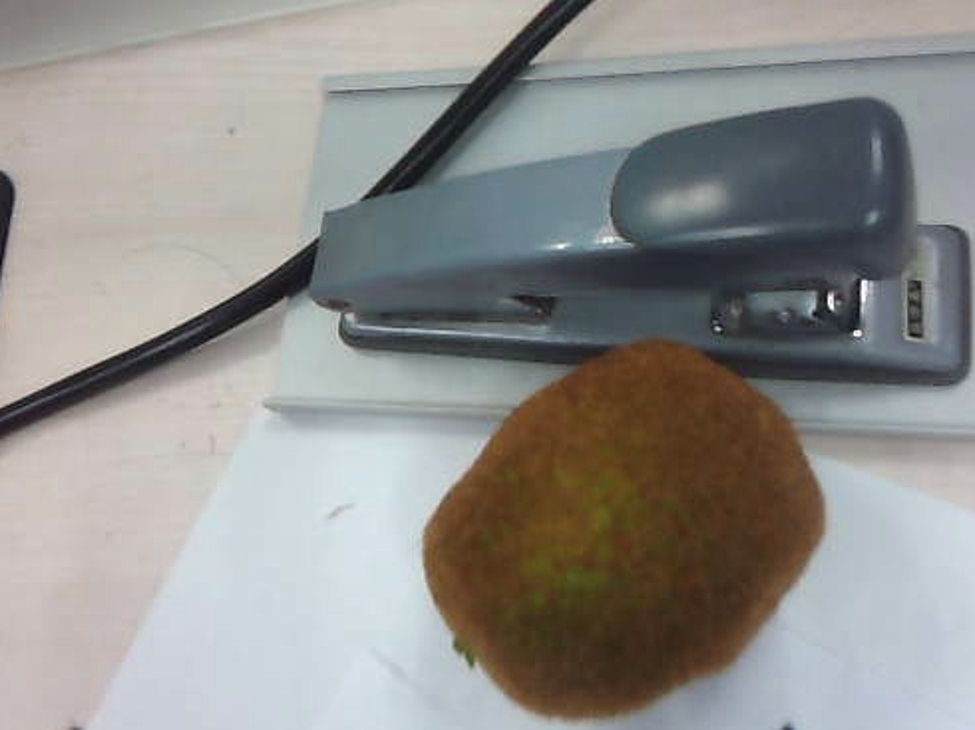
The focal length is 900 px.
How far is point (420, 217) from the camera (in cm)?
18.1
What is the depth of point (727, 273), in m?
0.155
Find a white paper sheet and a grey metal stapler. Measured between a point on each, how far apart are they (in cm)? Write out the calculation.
White paper sheet: at (934, 611), depth: about 17.2 cm
Grey metal stapler: at (763, 241), depth: about 14.5 cm
Difference across the image: about 7.7 cm
Depth difference = 17.2 - 14.5 = 2.7 cm
Distance = sqrt(difference across the image^2 + depth difference^2) = sqrt(7.7^2 + 2.7^2) = 8.2 cm
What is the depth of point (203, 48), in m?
0.263
